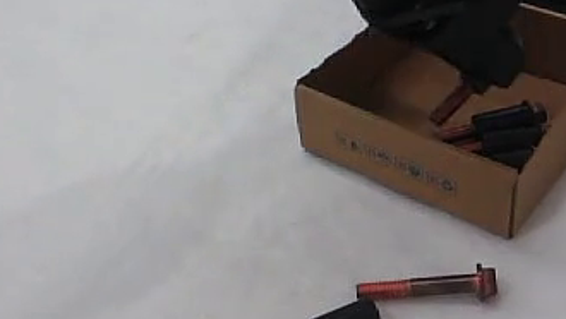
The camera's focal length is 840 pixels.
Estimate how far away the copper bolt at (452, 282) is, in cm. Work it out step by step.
Real span ≈ 6.6 cm
Edges: (373, 281), (496, 283)
Span in pixels = √((496 - 373)² + (283 - 281)²) = 123 px
Distance = focal length × real span / span in pixels = 840 × 6.6 / 123 = 45.1 cm
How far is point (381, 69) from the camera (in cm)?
58.3
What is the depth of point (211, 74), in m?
0.615
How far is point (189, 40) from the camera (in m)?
0.650
